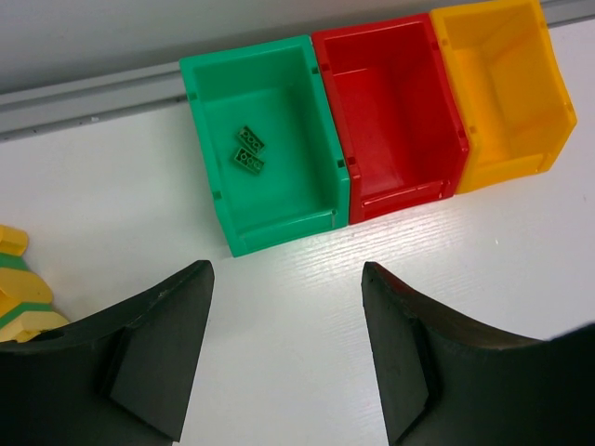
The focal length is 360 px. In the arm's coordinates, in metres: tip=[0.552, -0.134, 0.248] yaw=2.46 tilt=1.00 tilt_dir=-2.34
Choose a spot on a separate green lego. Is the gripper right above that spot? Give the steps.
Separate green lego: at (244, 158)
Where the gripper would land: (267, 268)
Offset right in the image ≈ -0.024 m
Offset up in the image ≈ 0.115 m
Image right, in the arm's axes = (cos(yaw), sin(yaw)) = (cos(2.46), sin(2.46)) = (-0.777, 0.630)
Image up, in the arm's axes = (-sin(yaw), cos(yaw)) = (-0.630, -0.777)
Move = offset right × image right + offset up × image up = -0.024 × (-0.777, 0.630) + 0.115 × (-0.630, -0.777) = (-0.054, -0.104) m
Goal = tip + move = (0.552, -0.134) + (-0.054, -0.104) = (0.498, -0.238) m
Length of the move = √((-0.054)² + (-0.104)²) = 0.117 m
Lined up (within 0.02 m)? 0.117 ≥ 0.02, so no
